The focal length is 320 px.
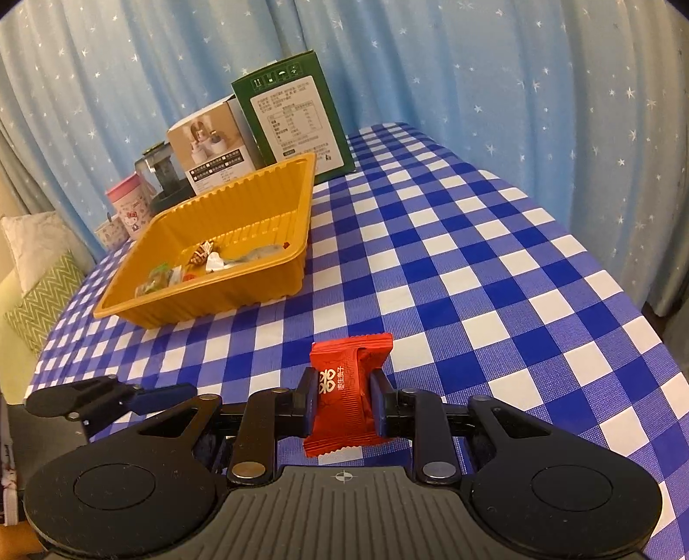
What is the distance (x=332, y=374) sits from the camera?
13.7 centimetres

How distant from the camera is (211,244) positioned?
402 millimetres

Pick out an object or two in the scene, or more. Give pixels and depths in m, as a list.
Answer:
- soft red packet (347, 388): 0.130 m

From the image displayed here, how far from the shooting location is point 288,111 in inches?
16.53

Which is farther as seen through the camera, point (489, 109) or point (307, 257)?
point (489, 109)

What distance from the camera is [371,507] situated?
0.149 ft

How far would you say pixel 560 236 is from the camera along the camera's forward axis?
25.3 cm

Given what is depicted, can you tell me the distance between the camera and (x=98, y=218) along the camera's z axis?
1060 millimetres

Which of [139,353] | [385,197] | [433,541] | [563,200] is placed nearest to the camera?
[433,541]

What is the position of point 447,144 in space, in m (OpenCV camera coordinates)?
(0.256, -0.344, 0.740)

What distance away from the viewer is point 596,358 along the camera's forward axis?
16.1 cm

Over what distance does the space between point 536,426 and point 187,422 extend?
9.3cm

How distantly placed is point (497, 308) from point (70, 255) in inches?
58.24

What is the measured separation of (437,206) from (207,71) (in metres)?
0.760

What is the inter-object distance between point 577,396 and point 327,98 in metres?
0.456

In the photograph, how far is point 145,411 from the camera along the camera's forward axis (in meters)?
0.190

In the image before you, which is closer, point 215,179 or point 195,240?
point 195,240

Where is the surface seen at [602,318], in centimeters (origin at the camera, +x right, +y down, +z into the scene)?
(18.6, 2.5, 17.8)
